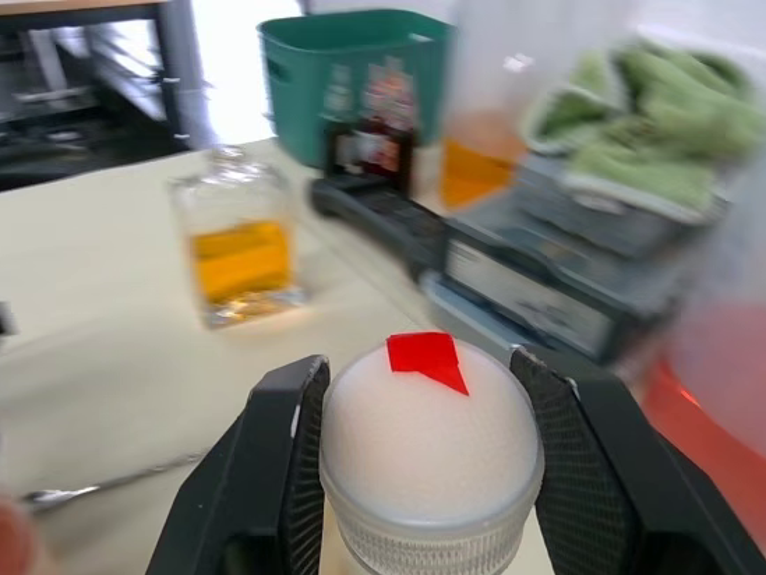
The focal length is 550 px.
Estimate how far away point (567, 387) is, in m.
0.077
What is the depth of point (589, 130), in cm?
39.7
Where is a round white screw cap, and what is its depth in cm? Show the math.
Pixel: (431, 468)
Endpoints: (323, 463), (543, 463)
Size in the image = 543 - 323 = 220 px
Real size: about 3.3 cm
Distance = focal length * real size / size in the image = 550 * 3.3 / 220 = 8.2 cm
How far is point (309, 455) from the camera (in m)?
0.078
